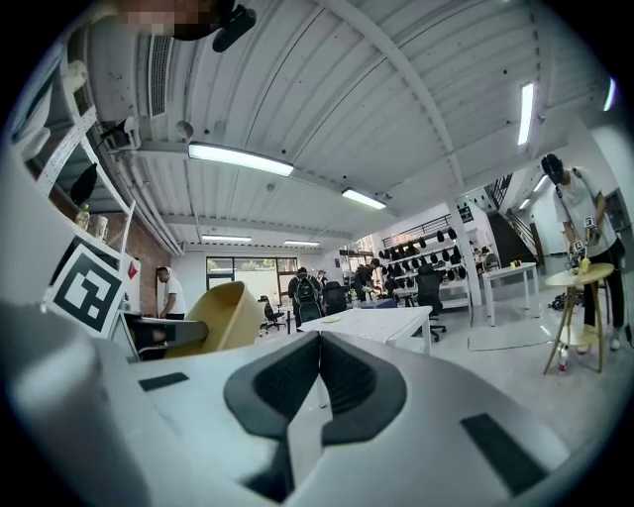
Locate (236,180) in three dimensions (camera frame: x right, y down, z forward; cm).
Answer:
(-138.2, -125.8, 213.8)

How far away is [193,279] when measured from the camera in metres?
4.020

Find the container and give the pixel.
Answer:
(213, 318)

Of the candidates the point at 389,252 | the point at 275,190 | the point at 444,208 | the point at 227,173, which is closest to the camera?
the point at 227,173

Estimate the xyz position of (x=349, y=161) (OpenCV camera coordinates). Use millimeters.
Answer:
(477, -1522, 2146)

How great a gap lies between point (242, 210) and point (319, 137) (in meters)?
2.238

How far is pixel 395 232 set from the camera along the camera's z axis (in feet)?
20.366

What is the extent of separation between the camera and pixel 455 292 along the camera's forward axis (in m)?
3.011

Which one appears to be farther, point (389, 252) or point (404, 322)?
point (389, 252)

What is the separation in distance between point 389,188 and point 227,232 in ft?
14.191

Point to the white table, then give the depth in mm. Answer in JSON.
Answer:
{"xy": [381, 322], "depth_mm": 785}

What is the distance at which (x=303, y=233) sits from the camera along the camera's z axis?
445.5 cm

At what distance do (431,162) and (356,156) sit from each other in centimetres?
149.2

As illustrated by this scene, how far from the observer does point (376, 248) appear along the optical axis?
5634mm

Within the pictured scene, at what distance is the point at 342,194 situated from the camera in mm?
2413

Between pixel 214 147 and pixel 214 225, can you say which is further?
pixel 214 225

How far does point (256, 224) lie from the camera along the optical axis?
361.0cm

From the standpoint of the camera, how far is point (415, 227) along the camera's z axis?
651.3cm

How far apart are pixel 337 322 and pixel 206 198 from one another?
3075 mm
